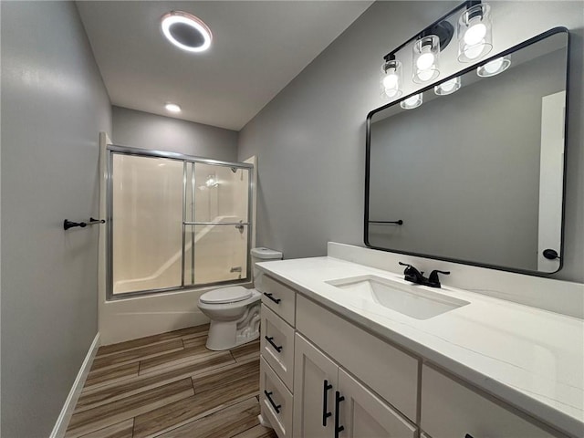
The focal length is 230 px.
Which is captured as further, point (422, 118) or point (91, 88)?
point (91, 88)

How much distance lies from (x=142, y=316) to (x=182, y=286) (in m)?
0.42

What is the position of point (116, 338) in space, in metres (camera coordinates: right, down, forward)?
(-1.60, 1.09, 2.07)

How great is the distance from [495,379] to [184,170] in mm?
2843

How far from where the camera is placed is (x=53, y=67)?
108 cm

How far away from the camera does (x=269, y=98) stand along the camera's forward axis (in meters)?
2.40

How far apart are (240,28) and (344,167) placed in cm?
114

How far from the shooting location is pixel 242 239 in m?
2.96

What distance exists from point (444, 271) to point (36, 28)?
195cm

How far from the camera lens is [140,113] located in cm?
278

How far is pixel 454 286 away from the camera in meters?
0.93

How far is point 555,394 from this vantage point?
36 cm

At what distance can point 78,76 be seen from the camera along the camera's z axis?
4.73 ft

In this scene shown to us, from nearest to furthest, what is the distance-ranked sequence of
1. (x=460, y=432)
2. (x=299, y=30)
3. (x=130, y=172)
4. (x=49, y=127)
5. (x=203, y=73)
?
(x=460, y=432) < (x=49, y=127) < (x=299, y=30) < (x=203, y=73) < (x=130, y=172)

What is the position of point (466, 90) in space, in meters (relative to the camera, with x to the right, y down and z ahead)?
(0.71, -0.52, 0.93)

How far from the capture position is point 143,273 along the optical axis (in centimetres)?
277

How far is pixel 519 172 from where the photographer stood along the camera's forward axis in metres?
0.80

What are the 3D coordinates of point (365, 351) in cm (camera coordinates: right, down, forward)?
(21, 38, 66)

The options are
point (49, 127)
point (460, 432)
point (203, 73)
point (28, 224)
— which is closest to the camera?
point (460, 432)

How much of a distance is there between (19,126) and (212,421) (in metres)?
1.62

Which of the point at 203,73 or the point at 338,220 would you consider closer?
the point at 338,220

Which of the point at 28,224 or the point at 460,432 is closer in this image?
the point at 460,432

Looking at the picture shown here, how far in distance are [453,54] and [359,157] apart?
61cm
